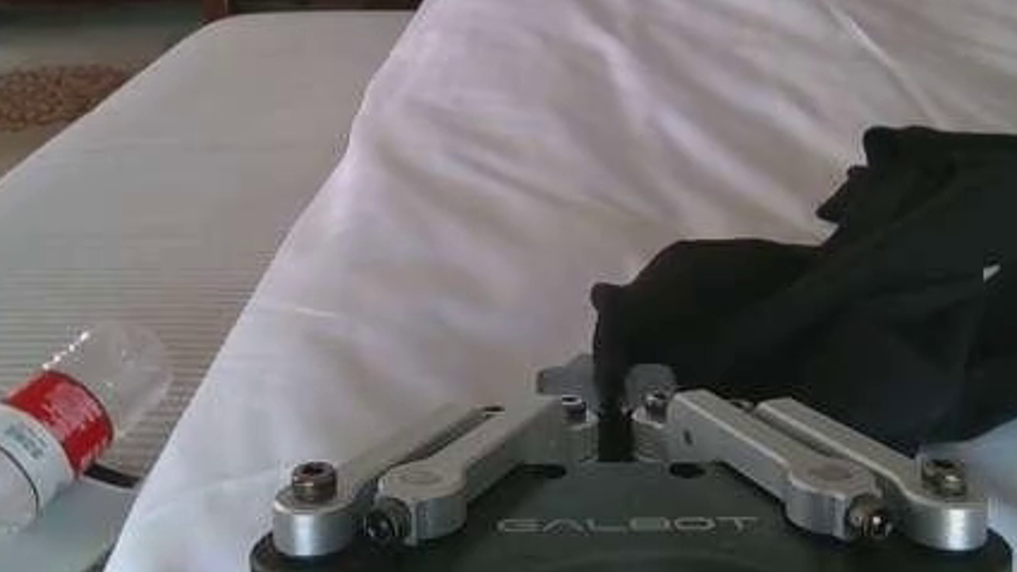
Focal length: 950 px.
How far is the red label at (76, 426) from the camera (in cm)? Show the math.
Real span ≈ 5.7 cm
Opposite edges: (30, 380), (101, 452)
Span in the image = √((101 - 30)² + (452 - 380)²) = 101 px
Distance = focal length × real span / span in the image = 950 × 5.7 / 101 = 53.6 cm
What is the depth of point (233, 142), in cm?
107.0
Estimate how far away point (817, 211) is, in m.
0.49
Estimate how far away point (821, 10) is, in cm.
83.6
